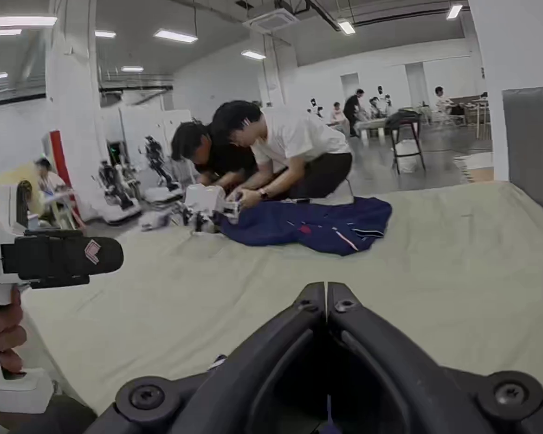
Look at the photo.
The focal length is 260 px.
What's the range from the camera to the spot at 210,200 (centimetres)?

113.2 centimetres.

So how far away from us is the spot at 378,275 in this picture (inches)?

22.3 inches.

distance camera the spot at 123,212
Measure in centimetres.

365.4 centimetres.

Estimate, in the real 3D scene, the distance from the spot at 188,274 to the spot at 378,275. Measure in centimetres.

55.6 centimetres.

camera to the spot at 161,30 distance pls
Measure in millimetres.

4582 millimetres.

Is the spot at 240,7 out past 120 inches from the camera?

Yes.

